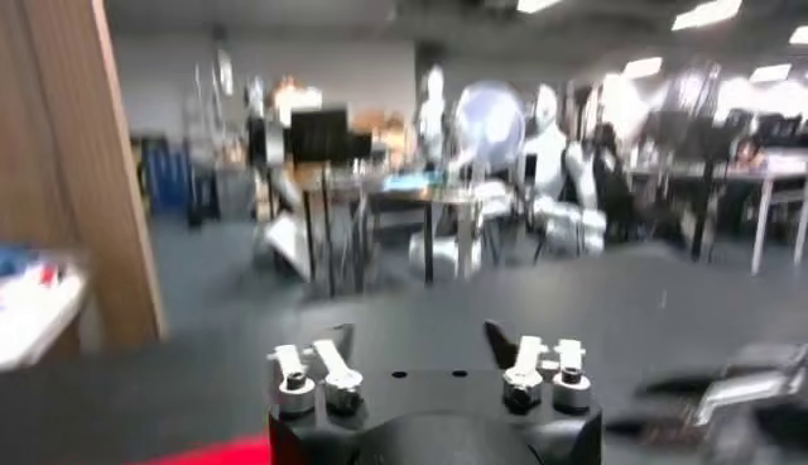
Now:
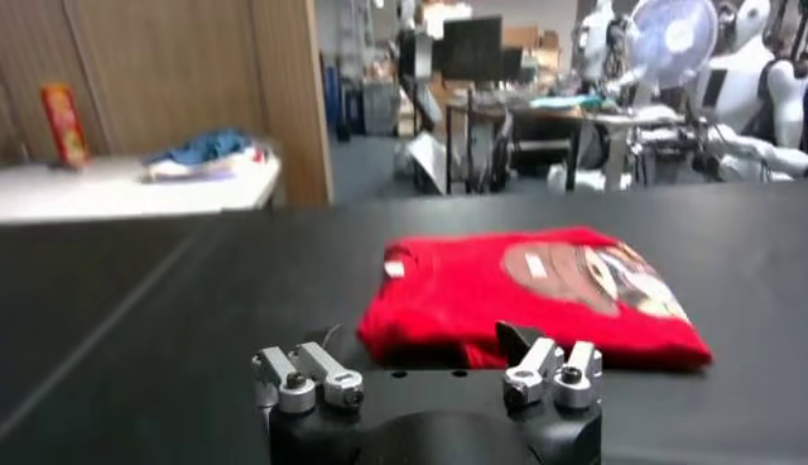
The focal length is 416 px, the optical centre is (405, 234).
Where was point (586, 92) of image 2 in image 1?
[432, 171]
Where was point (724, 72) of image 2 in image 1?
[535, 156]
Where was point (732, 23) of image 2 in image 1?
[533, 119]
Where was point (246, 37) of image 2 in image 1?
[41, 130]
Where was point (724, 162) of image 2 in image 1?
[548, 231]
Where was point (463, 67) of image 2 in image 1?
[316, 152]
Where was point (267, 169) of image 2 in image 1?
[61, 293]
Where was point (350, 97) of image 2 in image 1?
[201, 182]
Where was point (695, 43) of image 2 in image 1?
[509, 135]
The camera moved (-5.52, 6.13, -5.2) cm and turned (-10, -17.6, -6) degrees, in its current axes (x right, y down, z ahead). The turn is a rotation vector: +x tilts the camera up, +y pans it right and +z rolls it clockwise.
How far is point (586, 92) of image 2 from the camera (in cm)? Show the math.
Match in image 1: (432, 171)
Lens distortion: small
Corrected for the turn = (432, 171) rotated by (10, 17.6, 6) degrees = (583, 96)
Disparity in y = 96 - 92 = 4 px, too small to triangulate
Depth ≈ 284.0 cm
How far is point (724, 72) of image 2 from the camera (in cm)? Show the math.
Match in image 1: (535, 156)
Lens distortion: small
Corrected for the turn = (535, 156) rotated by (10, 17.6, 6) degrees = (722, 81)
Disparity in y = 81 - 72 = 9 px, too small to triangulate
Depth ≈ 177.2 cm
